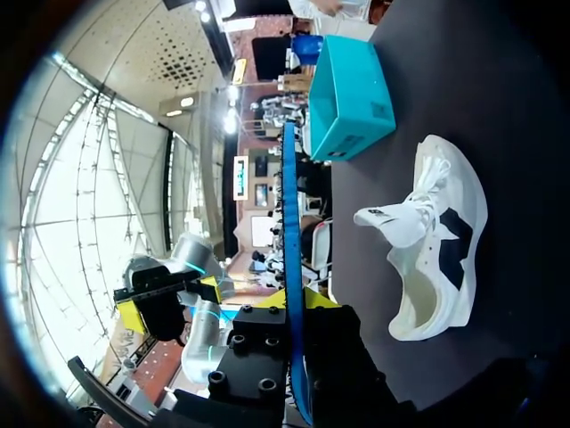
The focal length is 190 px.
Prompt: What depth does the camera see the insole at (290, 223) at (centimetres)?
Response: 8.9 centimeters.

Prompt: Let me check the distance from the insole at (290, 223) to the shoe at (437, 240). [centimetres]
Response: 17.9 centimeters.

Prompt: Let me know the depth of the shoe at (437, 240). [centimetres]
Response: 16.6 centimeters.

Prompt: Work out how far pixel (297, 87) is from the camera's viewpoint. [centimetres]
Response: 426.1 centimeters.

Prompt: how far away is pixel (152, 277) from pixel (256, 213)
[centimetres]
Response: 661.1 centimeters.

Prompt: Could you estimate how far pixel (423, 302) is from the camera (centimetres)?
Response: 19.6 centimeters.

